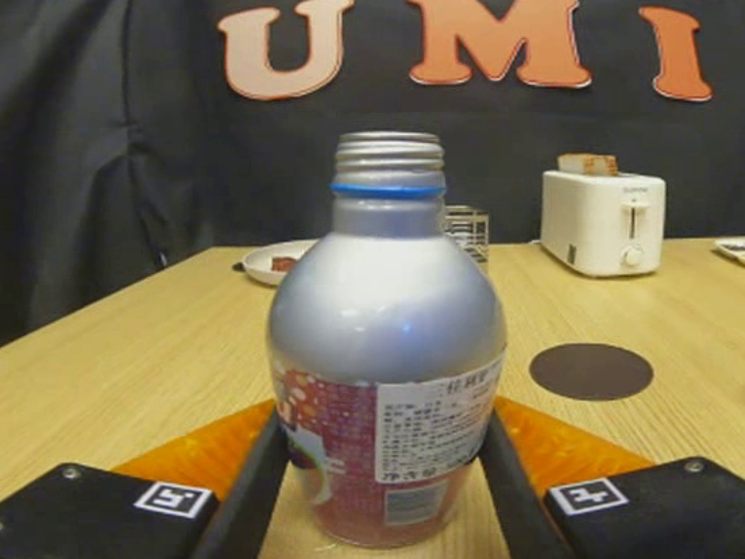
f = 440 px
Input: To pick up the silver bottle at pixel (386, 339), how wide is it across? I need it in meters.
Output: About 0.061 meters across.
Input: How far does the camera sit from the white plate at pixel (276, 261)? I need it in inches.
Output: 25.7 inches.
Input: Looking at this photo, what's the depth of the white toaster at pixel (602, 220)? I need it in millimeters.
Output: The white toaster at pixel (602, 220) sits about 524 millimeters away.
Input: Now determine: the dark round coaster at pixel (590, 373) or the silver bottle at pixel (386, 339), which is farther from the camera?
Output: Looks like the dark round coaster.
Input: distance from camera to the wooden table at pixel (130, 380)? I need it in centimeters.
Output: I'd say 31.4 centimeters.
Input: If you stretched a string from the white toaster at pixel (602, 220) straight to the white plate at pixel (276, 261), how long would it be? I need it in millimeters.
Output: Around 469 millimeters.
